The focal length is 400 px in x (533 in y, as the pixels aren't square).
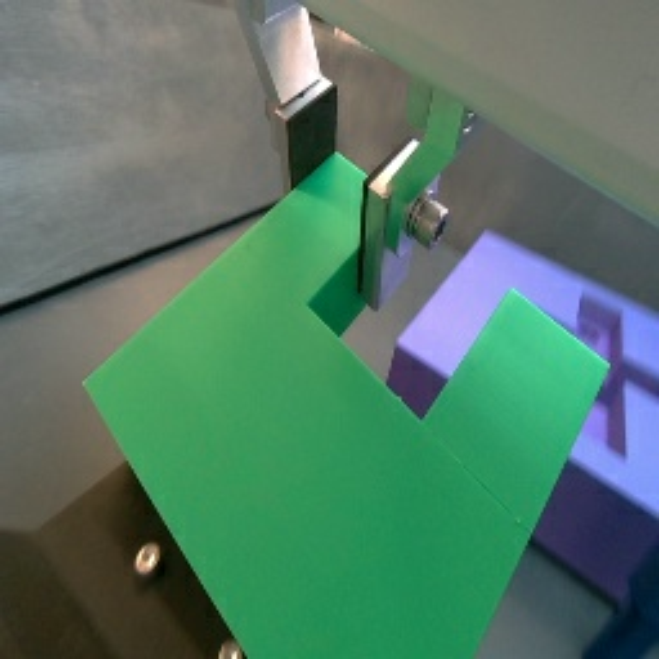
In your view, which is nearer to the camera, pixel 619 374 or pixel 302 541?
pixel 302 541

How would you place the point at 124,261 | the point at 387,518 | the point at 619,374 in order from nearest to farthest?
the point at 387,518 → the point at 619,374 → the point at 124,261

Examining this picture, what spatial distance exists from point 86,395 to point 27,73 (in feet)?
0.72

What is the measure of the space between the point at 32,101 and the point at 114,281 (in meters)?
0.12

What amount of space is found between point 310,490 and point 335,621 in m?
0.02

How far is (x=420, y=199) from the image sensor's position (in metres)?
0.11

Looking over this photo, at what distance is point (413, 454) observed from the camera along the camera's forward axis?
0.313 feet

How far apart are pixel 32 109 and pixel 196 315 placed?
306 mm

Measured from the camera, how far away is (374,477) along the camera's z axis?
9.4cm

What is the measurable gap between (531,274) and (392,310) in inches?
5.13

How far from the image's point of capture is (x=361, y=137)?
55.1cm

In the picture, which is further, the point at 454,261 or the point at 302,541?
the point at 454,261

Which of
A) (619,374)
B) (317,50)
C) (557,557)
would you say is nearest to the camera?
(557,557)

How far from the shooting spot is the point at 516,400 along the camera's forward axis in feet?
0.33

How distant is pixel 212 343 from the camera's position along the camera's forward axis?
112 mm

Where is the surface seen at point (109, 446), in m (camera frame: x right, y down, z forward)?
(-0.120, 0.050, 0.225)

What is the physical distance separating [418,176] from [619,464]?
0.19 meters

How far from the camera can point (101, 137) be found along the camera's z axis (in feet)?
1.15

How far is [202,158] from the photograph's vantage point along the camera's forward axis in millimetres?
426

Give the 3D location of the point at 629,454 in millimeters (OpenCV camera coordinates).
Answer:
(171, 52, 221)

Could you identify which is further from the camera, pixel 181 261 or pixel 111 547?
pixel 181 261

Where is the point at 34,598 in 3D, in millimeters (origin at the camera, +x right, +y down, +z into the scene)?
(-107, 75, 148)

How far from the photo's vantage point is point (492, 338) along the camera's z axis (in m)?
0.11
